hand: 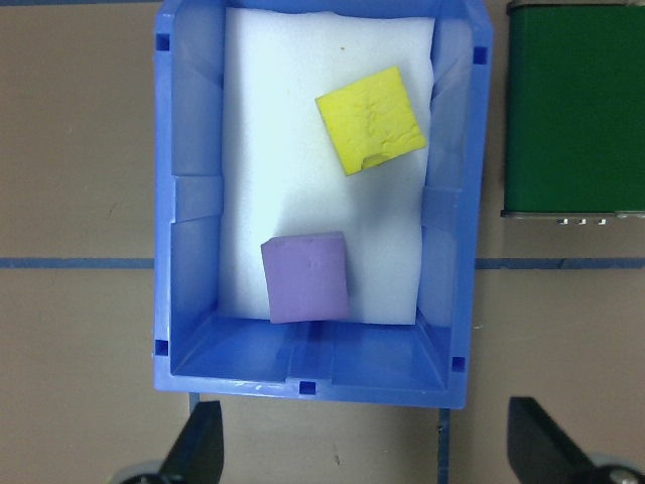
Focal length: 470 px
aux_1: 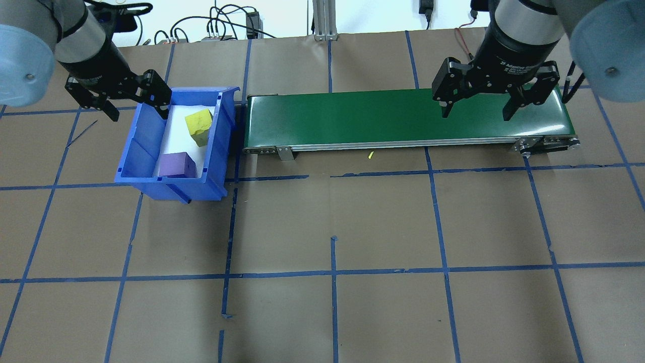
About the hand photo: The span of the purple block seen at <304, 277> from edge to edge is 58 mm.
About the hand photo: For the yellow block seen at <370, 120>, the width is 61 mm.
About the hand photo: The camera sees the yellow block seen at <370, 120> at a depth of 326 mm.
